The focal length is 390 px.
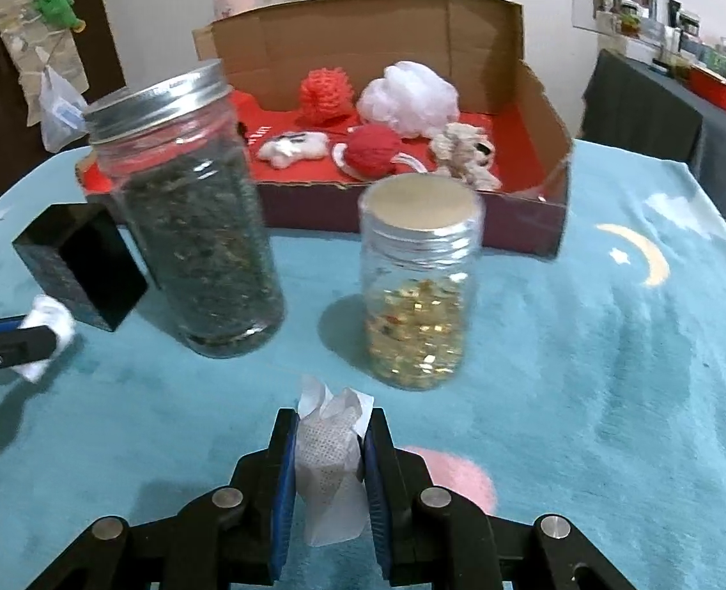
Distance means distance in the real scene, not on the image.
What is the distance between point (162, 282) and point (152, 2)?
1.644m

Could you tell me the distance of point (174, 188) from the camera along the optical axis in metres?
0.121

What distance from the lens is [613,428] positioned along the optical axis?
13.6 cm

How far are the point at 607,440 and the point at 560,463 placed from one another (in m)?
0.026

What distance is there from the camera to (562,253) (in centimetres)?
22.1

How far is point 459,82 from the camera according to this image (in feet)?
1.231

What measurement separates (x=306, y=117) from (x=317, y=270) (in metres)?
0.232

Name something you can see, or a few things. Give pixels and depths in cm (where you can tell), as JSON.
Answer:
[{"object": "white mesh pouch", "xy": [331, 463]}, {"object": "red-lined cardboard box", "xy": [542, 104], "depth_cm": 23.1}, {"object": "dark jar", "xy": [197, 232], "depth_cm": 13.5}]

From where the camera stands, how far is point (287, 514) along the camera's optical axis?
79 mm

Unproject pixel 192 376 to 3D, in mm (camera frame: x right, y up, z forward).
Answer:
(-81, -38, 172)

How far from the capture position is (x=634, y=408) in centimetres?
14.1

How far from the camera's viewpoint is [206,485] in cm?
13.2

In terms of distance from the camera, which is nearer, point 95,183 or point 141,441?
point 141,441

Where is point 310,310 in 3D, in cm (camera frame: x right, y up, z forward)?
(-2.7, -0.8, 19.8)

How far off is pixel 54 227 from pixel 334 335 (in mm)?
169

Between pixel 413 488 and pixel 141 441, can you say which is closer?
pixel 413 488

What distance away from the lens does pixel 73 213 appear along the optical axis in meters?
0.176

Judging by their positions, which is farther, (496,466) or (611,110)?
(611,110)
